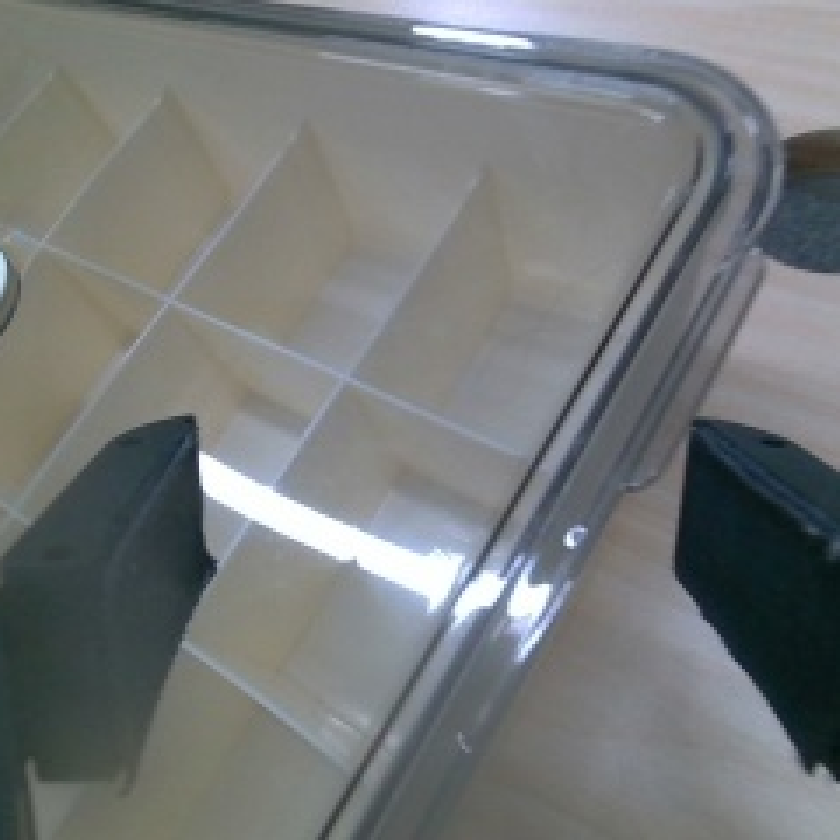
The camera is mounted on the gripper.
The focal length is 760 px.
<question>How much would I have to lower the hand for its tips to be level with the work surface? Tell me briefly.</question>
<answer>The tips are 82 millimeters up.</answer>
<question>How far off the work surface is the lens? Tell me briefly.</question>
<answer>The camera is at 183 millimeters.</answer>
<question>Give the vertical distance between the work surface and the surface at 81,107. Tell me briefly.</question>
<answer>It's 34 millimeters up.</answer>
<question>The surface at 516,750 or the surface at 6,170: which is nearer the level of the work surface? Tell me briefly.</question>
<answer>It's the surface at 516,750.</answer>
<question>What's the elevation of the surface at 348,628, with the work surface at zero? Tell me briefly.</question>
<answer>It's 0 millimeters up.</answer>
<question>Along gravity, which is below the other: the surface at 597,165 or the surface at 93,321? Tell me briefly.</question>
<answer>It's the surface at 93,321.</answer>
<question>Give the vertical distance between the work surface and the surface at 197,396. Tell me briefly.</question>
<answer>It's 21 millimeters up.</answer>
